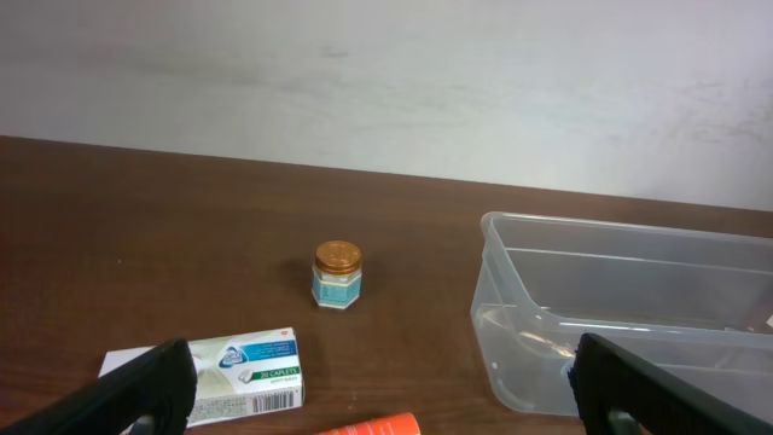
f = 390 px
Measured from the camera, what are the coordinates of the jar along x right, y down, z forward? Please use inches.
(-1.7, 1.6, 13.0)

